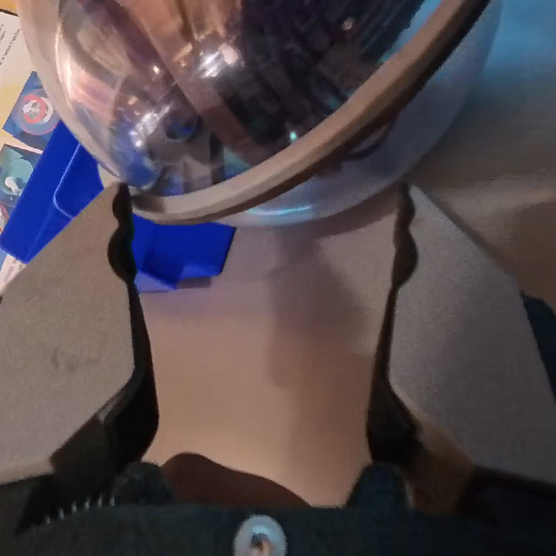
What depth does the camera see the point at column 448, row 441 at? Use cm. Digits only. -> 6.8
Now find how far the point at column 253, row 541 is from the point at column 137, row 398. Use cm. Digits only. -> 2.8
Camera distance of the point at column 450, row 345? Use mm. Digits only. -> 81
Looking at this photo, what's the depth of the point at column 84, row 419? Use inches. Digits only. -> 2.7
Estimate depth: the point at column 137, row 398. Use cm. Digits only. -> 7.3
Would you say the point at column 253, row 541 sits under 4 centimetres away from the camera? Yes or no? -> No.
